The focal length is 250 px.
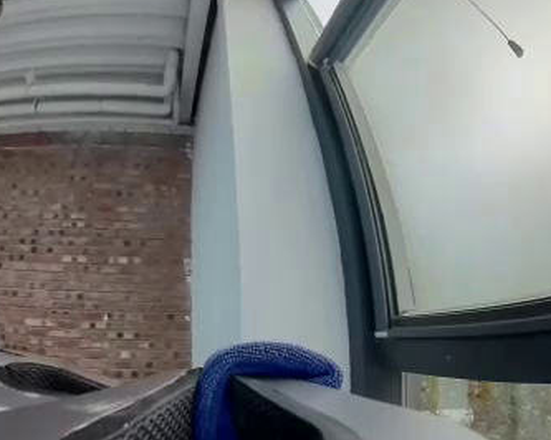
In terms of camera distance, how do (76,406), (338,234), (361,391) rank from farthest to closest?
(338,234), (361,391), (76,406)

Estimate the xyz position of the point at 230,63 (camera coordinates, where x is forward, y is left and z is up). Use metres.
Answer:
(0.758, 0.127, 0.519)

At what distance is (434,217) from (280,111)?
49.4cm

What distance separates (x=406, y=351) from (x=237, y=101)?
72.6 cm

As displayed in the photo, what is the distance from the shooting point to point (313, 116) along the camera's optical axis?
76.1cm

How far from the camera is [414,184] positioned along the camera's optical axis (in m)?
0.552

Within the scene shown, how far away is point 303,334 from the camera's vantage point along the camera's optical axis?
481 millimetres

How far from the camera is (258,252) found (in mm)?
516

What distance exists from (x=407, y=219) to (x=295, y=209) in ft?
0.851

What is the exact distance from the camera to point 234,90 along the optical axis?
0.703m

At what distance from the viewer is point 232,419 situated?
0.085 m

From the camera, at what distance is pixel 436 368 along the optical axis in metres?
0.358

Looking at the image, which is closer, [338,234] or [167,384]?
[167,384]

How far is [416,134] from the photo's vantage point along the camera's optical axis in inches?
21.68

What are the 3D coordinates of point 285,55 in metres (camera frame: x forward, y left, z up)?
(0.890, -0.059, 0.626)

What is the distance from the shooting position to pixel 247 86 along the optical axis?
0.730m

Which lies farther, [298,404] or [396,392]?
[396,392]

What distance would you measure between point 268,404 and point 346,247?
538 mm

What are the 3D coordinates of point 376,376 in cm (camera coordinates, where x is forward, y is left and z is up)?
(46.2, -22.5, -31.6)

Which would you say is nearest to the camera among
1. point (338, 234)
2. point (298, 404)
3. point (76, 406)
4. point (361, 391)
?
point (76, 406)

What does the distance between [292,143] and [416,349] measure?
564mm

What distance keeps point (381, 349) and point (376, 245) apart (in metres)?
0.219

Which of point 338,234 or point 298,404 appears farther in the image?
point 338,234
